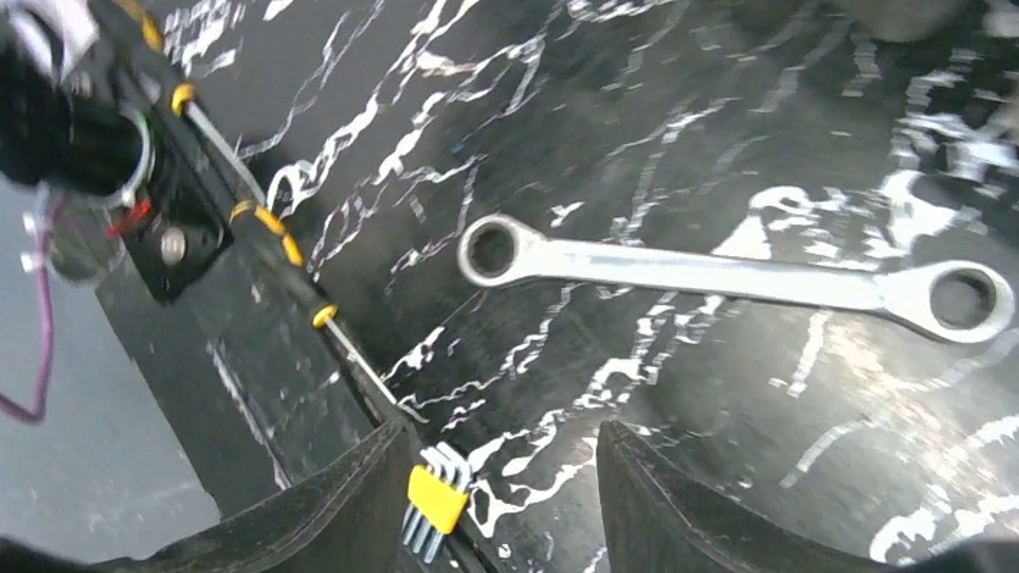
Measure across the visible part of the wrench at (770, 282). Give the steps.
Actual size ≈ 23.7 cm
Opposite edges: (458, 252), (1015, 307)
Size in pixels = √((1015 - 458)² + (307 - 252)²) = 560 px
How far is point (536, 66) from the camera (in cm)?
31.8
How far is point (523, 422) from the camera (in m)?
0.309
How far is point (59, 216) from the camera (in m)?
0.441
